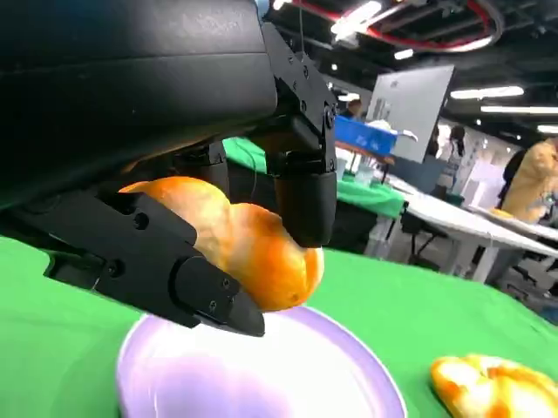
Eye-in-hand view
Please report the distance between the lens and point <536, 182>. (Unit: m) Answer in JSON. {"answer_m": 2.289}
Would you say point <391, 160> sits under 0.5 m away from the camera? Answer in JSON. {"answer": false}
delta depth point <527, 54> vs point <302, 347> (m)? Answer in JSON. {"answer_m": 4.266}
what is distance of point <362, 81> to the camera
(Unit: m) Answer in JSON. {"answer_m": 6.193}
